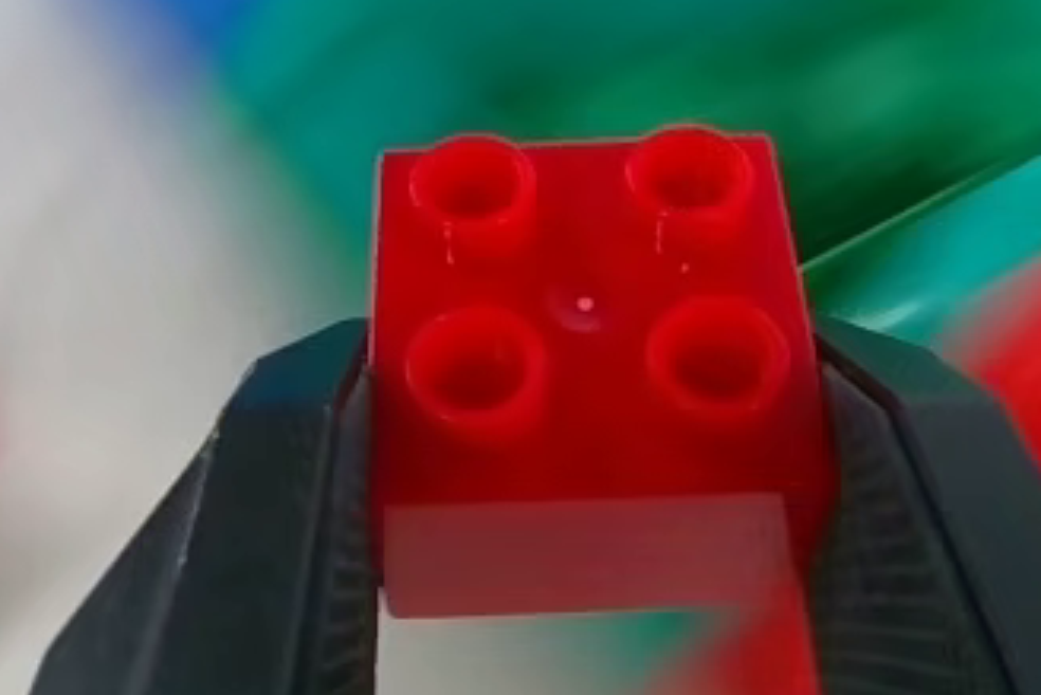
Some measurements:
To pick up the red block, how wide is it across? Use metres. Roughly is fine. 0.03m
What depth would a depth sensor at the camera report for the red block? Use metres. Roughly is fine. 0.09m
